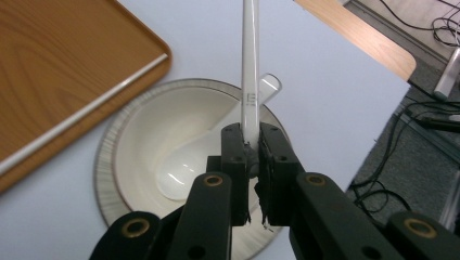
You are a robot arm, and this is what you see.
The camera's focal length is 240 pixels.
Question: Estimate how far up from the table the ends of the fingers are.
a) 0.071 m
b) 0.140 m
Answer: b

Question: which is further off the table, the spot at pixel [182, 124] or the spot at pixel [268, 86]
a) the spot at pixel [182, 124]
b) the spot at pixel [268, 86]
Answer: b

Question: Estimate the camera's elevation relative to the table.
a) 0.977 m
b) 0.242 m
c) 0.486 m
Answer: b

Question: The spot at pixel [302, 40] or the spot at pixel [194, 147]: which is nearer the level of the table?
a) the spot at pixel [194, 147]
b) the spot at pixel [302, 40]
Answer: b

